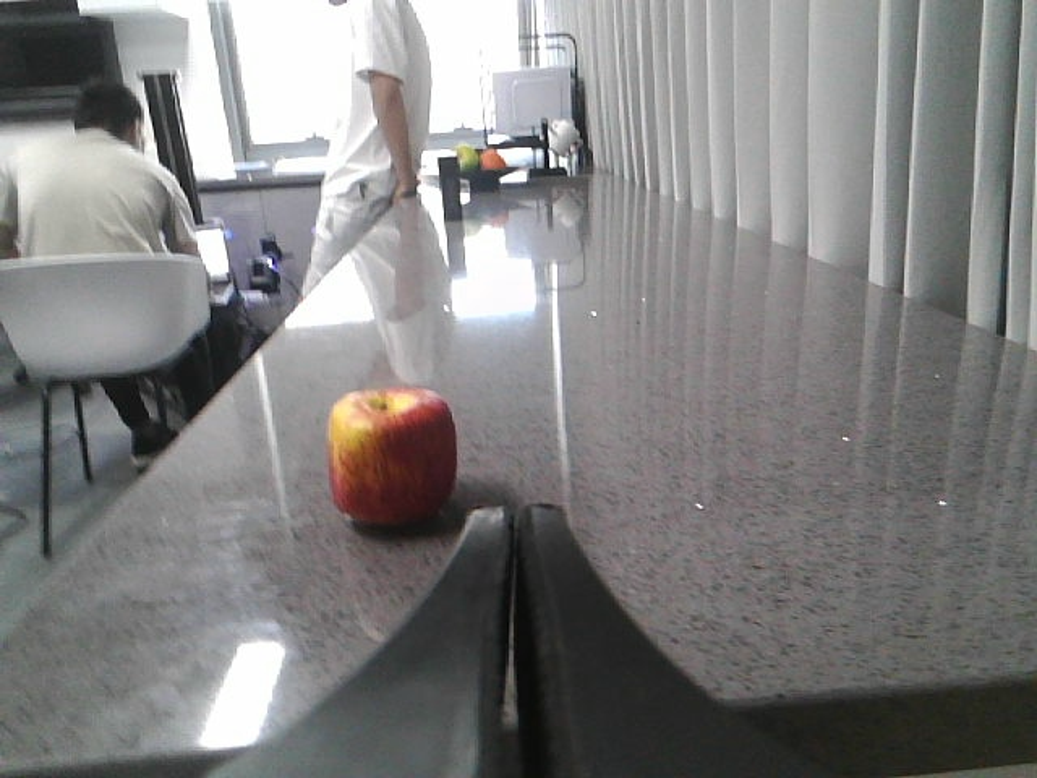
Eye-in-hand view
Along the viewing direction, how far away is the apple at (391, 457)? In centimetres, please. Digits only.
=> 40.2
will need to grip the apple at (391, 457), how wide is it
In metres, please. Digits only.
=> 0.065
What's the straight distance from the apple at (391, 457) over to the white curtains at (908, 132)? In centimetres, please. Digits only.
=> 69.7
